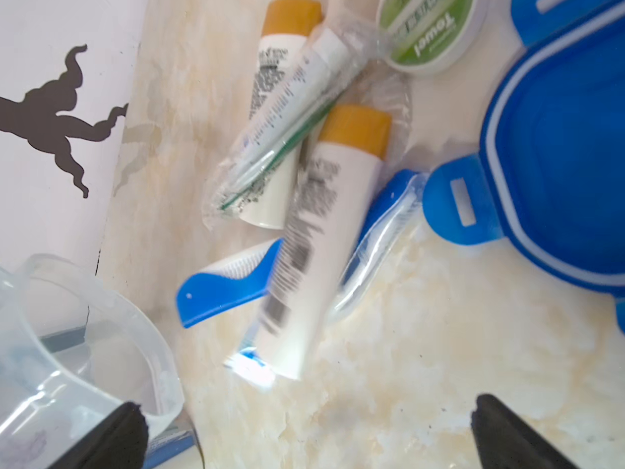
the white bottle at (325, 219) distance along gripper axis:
8.7 cm
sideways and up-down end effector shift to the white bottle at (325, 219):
Right: 0.7 cm; up: 1.7 cm
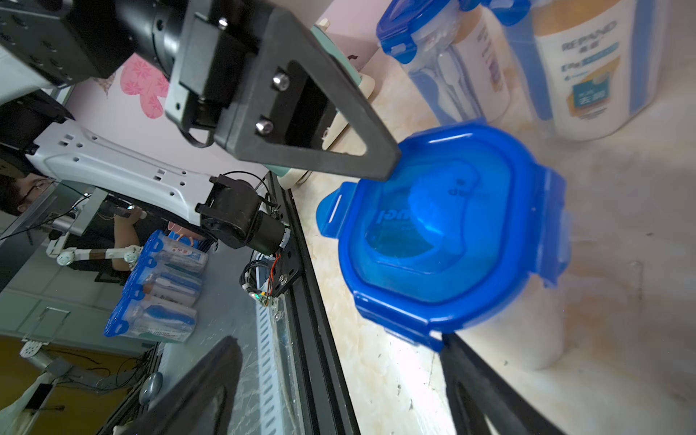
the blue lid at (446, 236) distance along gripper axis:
1.7 cm
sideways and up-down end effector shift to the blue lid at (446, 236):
Right: 4.0 cm; up: 3.7 cm
